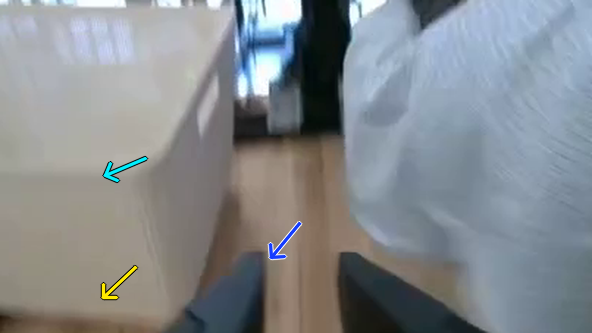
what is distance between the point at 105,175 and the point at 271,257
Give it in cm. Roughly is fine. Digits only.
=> 25
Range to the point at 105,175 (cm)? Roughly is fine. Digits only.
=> 31
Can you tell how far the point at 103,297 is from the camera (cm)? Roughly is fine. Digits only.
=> 41
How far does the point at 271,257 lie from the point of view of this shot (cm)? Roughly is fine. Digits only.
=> 52
